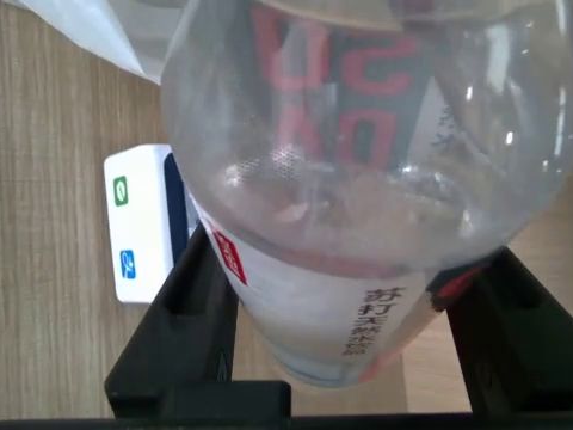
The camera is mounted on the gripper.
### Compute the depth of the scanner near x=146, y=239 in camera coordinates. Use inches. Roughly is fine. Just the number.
9

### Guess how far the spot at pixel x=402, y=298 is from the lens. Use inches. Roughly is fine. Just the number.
3

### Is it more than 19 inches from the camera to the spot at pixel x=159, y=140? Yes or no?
No.

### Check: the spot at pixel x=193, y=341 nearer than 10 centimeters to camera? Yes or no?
Yes.

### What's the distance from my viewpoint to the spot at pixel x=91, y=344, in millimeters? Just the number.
254

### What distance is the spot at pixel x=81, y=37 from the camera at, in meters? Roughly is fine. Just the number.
0.23

